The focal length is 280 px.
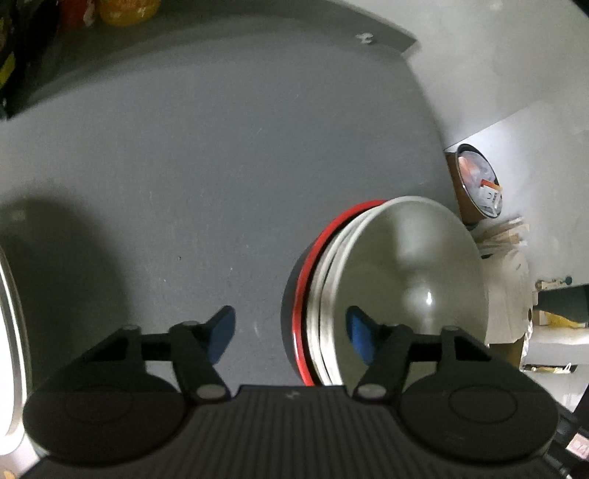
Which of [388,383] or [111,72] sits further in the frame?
[111,72]

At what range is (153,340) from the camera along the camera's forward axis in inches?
3.26

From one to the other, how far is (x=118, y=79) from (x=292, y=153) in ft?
0.656

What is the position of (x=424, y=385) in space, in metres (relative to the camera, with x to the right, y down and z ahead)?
(0.034, 0.036, 0.057)

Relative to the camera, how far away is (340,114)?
289mm

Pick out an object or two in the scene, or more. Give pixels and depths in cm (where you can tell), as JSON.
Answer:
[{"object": "red plate", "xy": [304, 295]}, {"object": "grey table", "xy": [221, 166], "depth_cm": 22.0}]

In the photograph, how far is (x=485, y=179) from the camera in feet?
2.047

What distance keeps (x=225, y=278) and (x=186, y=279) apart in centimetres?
3.0

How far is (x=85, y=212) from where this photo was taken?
169 mm

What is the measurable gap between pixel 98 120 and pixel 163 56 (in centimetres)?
10.4

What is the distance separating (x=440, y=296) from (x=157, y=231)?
231 mm

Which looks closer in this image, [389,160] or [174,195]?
[174,195]

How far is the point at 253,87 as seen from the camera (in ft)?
0.824

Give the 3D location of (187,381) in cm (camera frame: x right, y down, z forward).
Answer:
(-2.7, 3.6, 6.2)

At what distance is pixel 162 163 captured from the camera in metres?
0.202

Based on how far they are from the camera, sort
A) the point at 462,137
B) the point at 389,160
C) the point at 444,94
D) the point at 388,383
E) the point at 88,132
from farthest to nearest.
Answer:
1. the point at 462,137
2. the point at 444,94
3. the point at 389,160
4. the point at 88,132
5. the point at 388,383

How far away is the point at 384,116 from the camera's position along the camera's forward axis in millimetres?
323

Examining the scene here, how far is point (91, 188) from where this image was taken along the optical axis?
0.572ft
